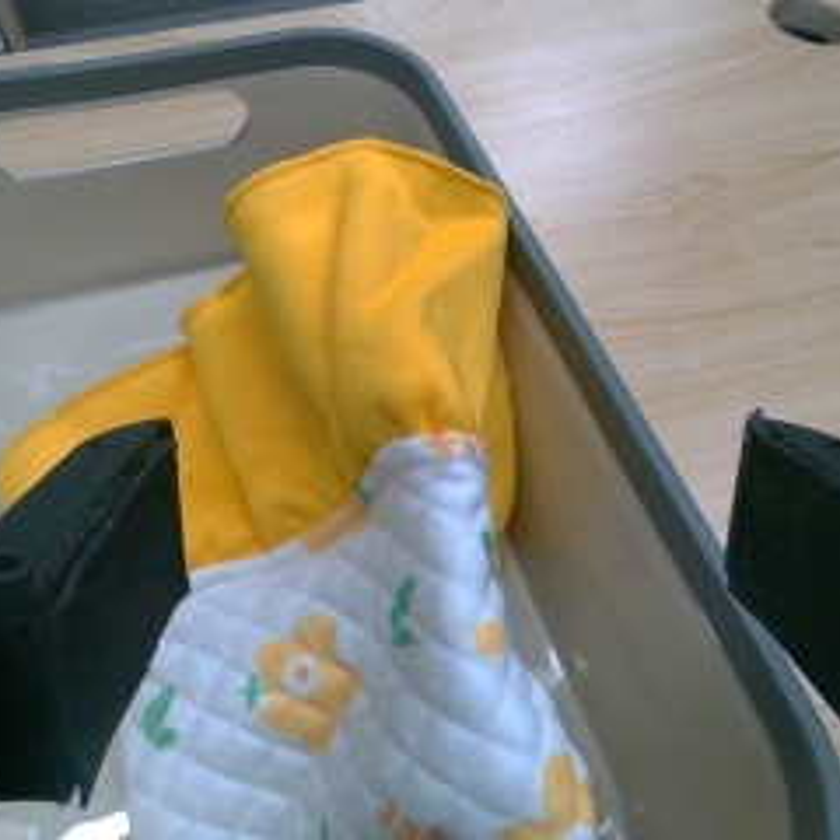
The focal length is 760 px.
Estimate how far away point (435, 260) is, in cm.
17.6
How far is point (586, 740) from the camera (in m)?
0.214
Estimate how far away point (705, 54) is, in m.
0.410
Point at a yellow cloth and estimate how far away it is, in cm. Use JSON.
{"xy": [337, 358], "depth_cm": 16.4}
